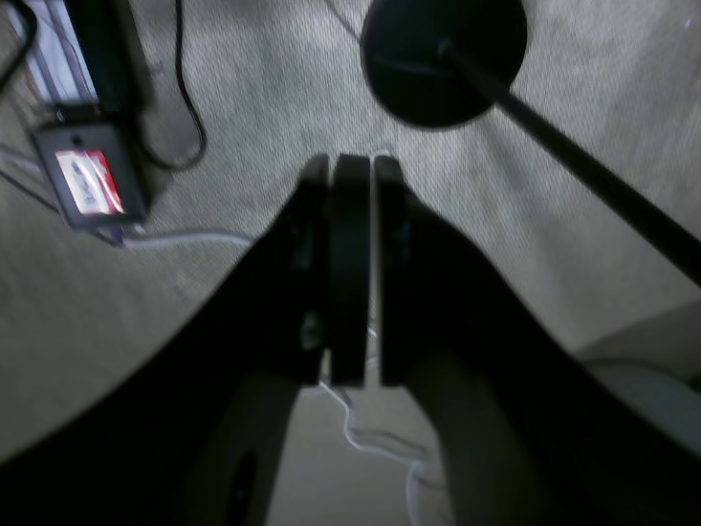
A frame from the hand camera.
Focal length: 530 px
Question: Find the depth of the point at x=580, y=118.
Answer: 76.4 centimeters.

Question: Can you tell how far the point at x=79, y=372 is from the camera?
Answer: 89.8 centimeters.

Question: How far does the point at x=181, y=300 sit from the point at x=580, y=118?
Answer: 67.5 centimeters.

